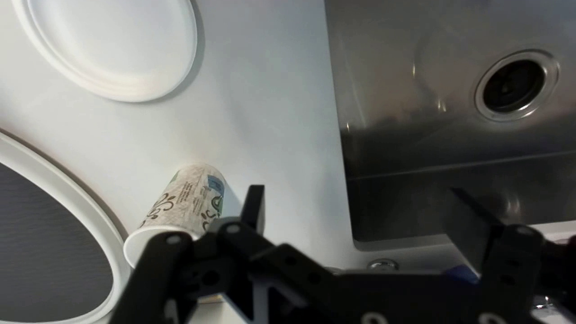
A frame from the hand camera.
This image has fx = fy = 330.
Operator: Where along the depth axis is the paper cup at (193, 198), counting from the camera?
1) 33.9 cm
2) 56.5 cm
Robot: 1
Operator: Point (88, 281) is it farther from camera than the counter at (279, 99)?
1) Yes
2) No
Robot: 1
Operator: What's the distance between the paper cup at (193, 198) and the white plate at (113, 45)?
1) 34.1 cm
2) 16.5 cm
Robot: 2
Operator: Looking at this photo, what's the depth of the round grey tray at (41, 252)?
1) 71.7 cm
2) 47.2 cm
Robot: 2
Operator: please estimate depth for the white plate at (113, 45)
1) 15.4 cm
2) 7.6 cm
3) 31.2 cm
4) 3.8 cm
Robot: 3
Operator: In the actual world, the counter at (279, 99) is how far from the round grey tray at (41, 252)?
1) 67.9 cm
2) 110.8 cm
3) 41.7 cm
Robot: 3
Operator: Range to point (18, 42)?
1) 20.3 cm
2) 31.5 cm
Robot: 2
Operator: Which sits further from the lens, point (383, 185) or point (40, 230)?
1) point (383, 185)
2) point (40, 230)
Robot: 1
